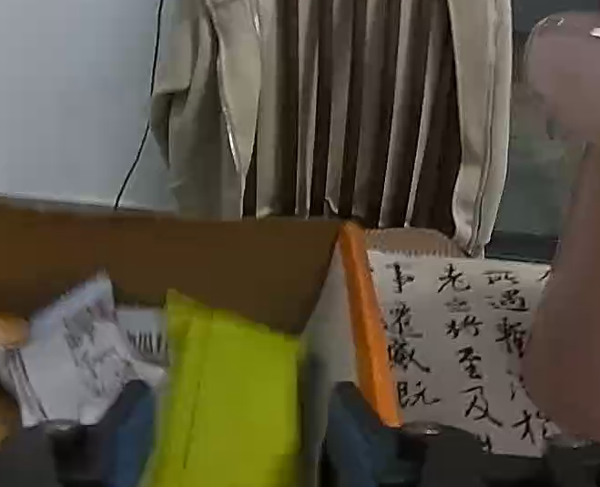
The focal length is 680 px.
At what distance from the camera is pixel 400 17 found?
968mm

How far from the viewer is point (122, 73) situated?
1564 mm

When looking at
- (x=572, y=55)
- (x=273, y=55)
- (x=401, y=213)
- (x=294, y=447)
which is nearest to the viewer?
(x=294, y=447)

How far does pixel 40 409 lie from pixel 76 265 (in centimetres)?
6.5

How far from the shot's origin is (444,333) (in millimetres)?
307

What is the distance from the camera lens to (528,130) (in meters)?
1.904

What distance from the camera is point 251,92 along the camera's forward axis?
932 mm

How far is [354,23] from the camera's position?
96.5 cm

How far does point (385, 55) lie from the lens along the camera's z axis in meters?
0.991

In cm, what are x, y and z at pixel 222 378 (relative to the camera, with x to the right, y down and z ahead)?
(-2.2, 3.9, 19.5)

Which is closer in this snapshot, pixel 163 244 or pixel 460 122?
pixel 163 244

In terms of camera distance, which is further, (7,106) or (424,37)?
(7,106)

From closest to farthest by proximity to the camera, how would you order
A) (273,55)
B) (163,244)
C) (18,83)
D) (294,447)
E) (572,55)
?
(294,447), (572,55), (163,244), (273,55), (18,83)

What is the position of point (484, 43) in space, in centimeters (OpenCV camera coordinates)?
(28.3, -30.0, 96.7)

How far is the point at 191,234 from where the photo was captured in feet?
0.822

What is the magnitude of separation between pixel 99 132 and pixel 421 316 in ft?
4.755

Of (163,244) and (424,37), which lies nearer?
(163,244)

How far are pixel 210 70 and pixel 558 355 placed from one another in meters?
0.776

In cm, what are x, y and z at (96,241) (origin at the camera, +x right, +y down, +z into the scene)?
(-7.8, -0.1, 25.2)

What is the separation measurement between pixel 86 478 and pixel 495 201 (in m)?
1.091

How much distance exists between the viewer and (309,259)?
25.4cm

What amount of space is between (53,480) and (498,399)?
229mm

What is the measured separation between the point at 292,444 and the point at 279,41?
84.9cm
